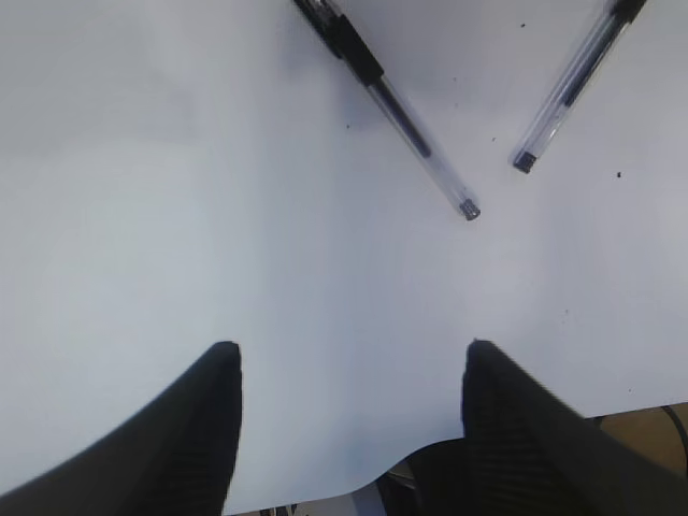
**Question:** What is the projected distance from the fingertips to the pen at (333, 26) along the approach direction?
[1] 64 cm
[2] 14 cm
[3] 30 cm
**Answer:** 2

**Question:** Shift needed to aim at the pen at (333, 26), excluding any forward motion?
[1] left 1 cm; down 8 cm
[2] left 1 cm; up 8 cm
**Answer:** 2

